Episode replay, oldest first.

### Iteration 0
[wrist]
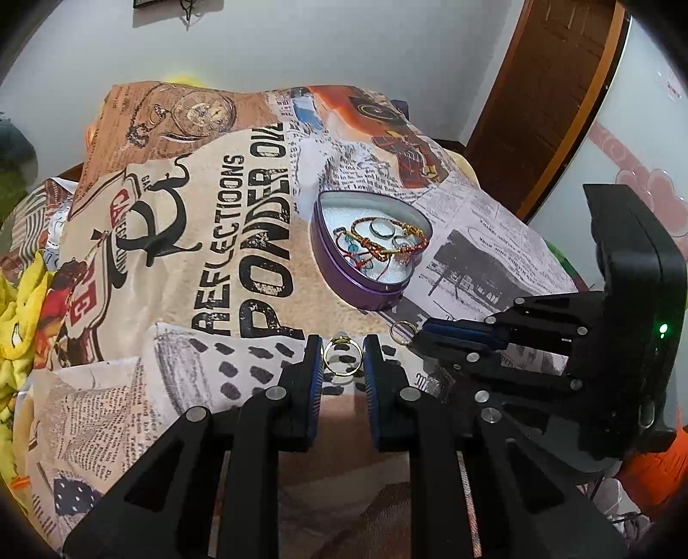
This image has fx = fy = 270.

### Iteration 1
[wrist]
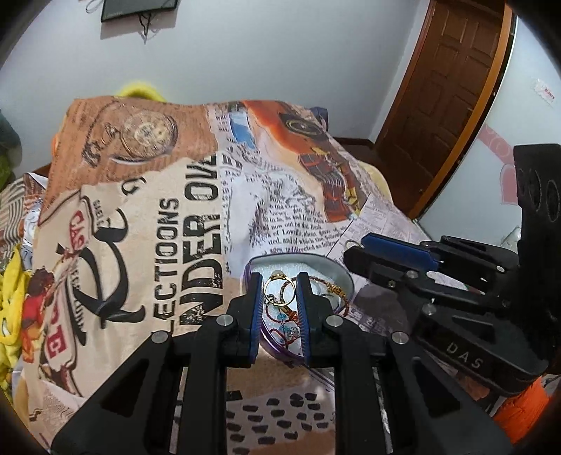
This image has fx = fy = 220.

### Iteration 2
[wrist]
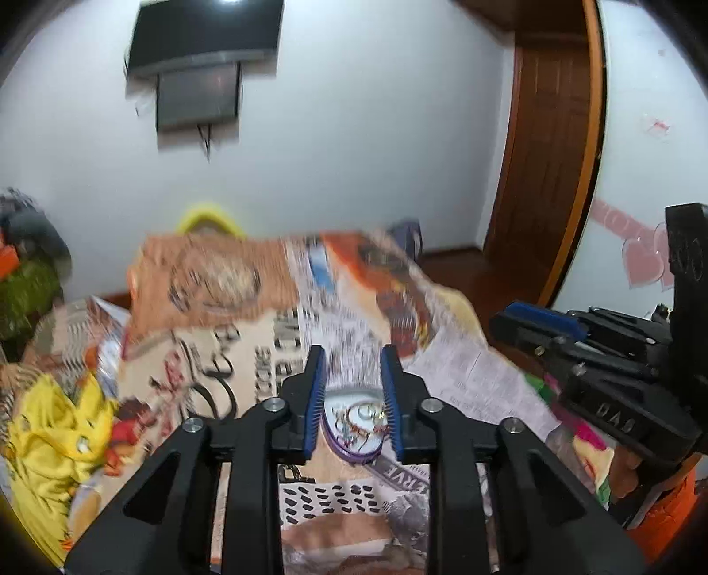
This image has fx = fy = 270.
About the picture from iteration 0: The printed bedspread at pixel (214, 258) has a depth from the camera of 6.9 inches.
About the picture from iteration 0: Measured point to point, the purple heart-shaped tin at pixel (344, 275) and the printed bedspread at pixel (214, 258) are 3.7 inches apart.
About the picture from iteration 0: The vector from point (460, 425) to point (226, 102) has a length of 22.7 inches.
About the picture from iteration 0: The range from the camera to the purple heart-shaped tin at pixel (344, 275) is 7.1 inches.
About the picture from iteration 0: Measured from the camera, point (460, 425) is 2.6 inches away.
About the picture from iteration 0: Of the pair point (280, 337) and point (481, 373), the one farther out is point (280, 337).
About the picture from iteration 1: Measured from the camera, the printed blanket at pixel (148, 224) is 7.7 inches away.
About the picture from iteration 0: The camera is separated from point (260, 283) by 6.6 inches.
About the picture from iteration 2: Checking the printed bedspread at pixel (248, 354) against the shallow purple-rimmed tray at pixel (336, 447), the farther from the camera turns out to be the printed bedspread.
